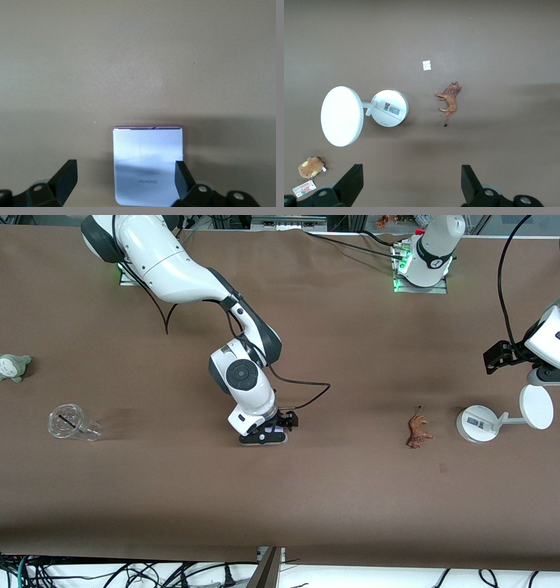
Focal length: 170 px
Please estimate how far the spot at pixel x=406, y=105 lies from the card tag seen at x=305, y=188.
504 mm.
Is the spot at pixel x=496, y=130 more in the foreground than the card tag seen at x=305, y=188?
Yes.
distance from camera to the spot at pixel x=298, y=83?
581 mm.
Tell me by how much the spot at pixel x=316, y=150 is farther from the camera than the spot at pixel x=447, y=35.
81 mm.
